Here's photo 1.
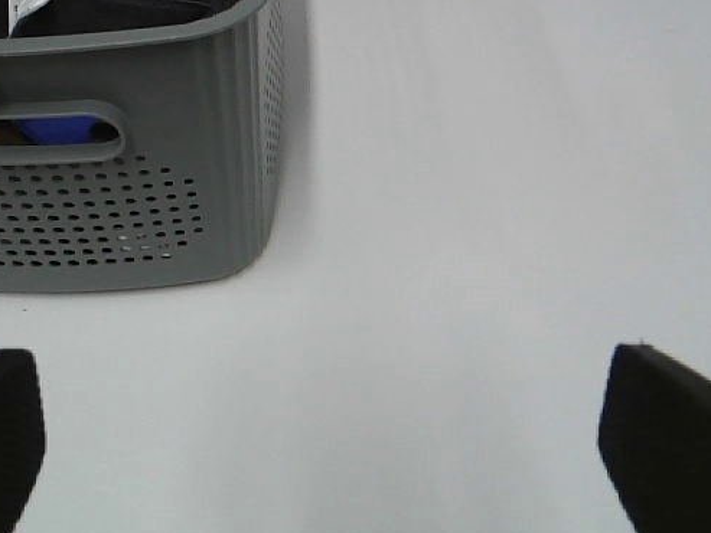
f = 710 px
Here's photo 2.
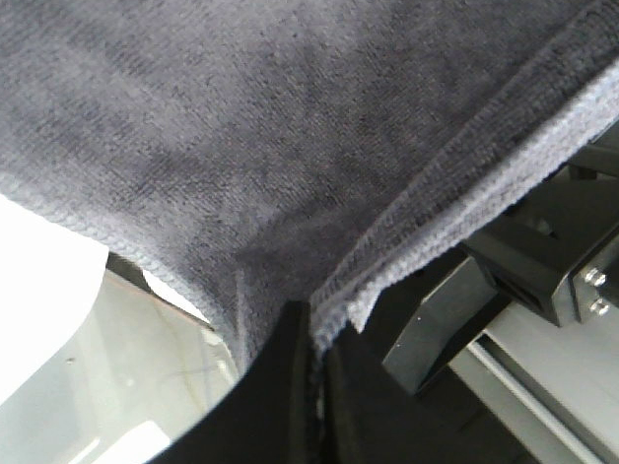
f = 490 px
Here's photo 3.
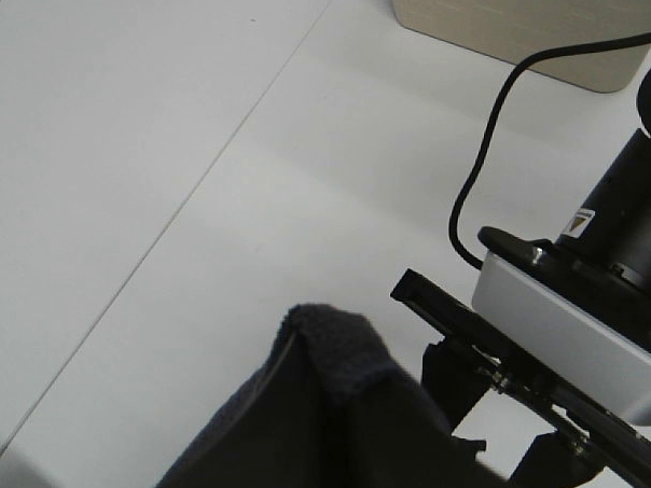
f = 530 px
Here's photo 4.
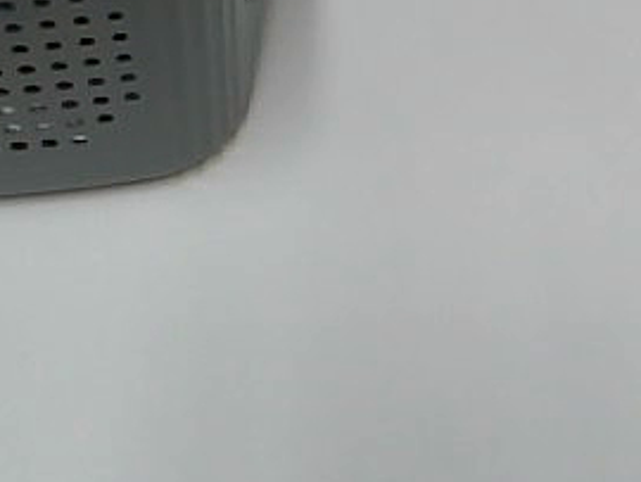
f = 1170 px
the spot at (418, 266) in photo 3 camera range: 58.7 cm
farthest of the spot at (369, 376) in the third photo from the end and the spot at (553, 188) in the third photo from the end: The spot at (553, 188) in the third photo from the end
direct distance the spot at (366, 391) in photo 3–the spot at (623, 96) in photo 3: 66.1 cm
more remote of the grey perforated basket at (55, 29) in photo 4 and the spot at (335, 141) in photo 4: The spot at (335, 141) in photo 4
